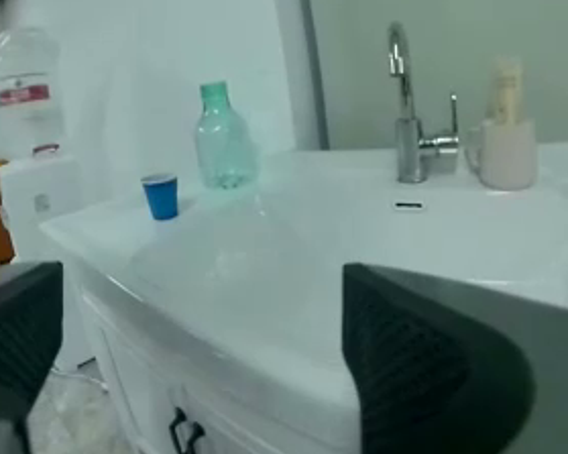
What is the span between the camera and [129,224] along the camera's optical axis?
52.5cm

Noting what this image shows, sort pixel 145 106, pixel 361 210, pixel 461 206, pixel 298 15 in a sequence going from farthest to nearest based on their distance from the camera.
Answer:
pixel 145 106 → pixel 298 15 → pixel 361 210 → pixel 461 206

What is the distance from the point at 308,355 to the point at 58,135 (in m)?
1.137

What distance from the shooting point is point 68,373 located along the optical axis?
1099 mm

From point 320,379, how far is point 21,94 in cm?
113.9

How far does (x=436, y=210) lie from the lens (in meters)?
0.472

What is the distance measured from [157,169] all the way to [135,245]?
71.8cm

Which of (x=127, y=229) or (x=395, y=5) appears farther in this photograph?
(x=395, y=5)

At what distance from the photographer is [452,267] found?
0.348 metres

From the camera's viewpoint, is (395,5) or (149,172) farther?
(149,172)

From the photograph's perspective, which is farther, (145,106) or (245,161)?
(145,106)

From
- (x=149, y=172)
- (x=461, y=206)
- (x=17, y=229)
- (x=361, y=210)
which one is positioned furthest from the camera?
(x=149, y=172)

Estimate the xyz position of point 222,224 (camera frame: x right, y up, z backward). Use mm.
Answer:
(-97, 1, -508)

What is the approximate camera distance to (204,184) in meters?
0.711

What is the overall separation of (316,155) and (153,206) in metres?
0.371

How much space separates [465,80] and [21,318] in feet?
2.463

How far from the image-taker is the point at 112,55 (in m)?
0.994

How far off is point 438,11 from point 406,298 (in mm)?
710

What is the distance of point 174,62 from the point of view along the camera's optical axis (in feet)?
2.675

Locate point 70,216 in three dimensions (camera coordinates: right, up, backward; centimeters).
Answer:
(-39.0, -0.5, -49.6)

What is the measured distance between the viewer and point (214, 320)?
265 mm

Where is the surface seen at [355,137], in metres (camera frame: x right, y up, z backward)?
(0.182, 0.211, -0.762)

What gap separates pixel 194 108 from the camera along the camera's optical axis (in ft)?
2.776
